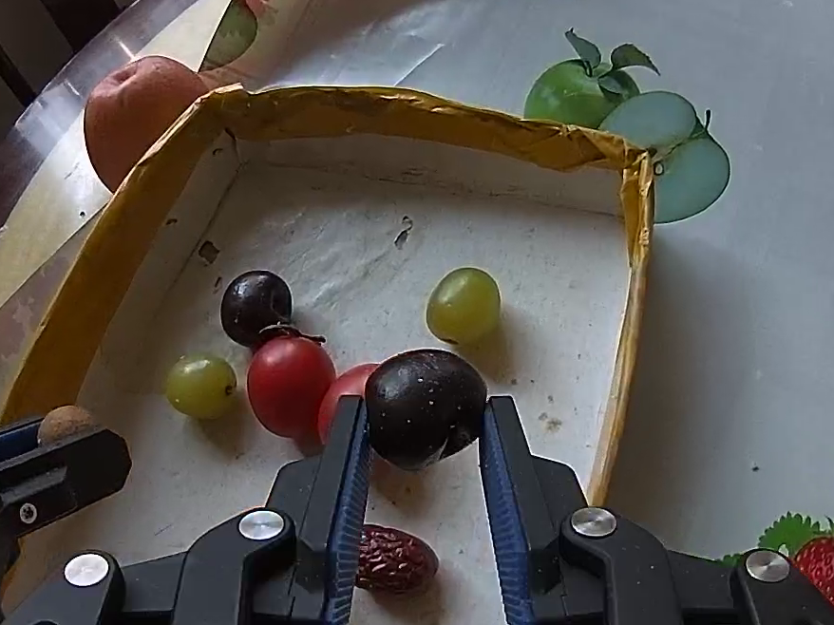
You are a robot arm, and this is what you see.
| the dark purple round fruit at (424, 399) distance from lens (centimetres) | 11 |
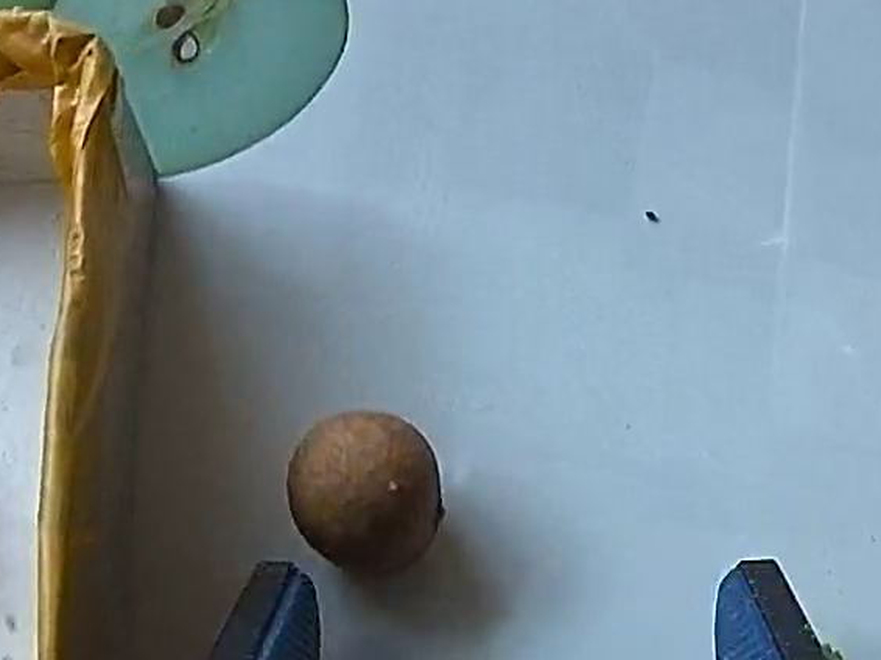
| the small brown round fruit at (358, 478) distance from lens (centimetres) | 12 |
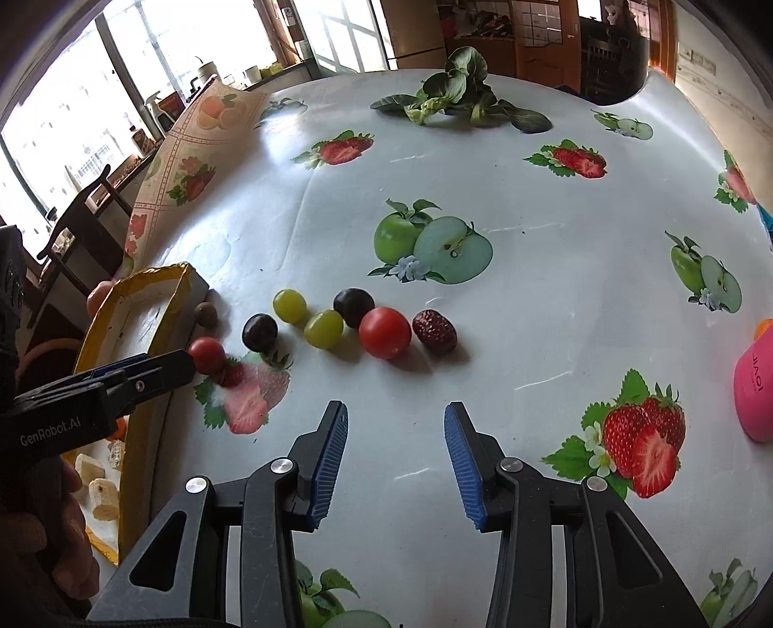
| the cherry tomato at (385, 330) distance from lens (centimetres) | 17 |
